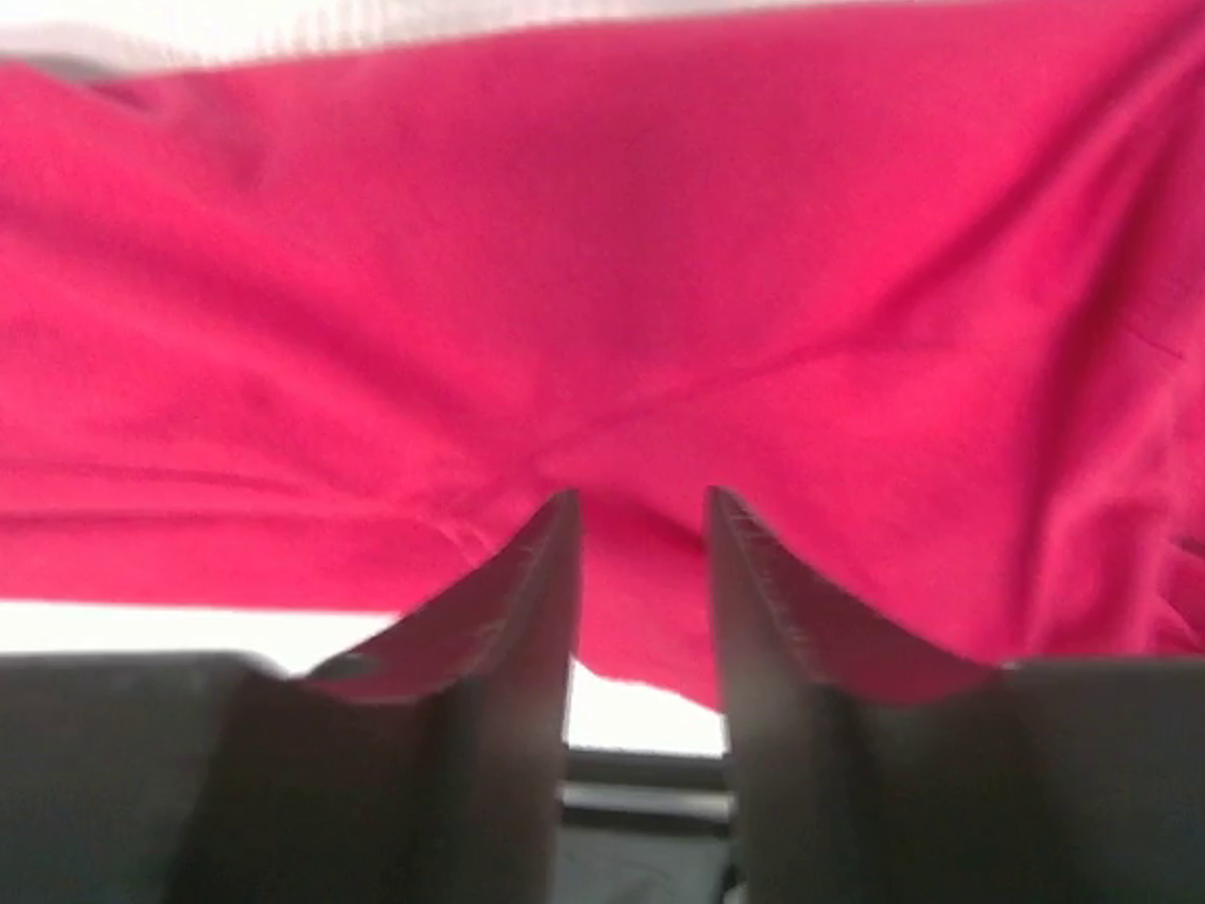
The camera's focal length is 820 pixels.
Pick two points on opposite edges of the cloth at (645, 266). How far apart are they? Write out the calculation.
Real size ~ 18.3 cm
Edges: (623, 23), (685, 696)
Size in pixels = sqrt((685 - 623)**2 + (696 - 23)**2) = 676 px
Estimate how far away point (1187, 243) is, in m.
0.180
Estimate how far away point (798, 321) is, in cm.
19.2
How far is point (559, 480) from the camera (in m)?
0.214
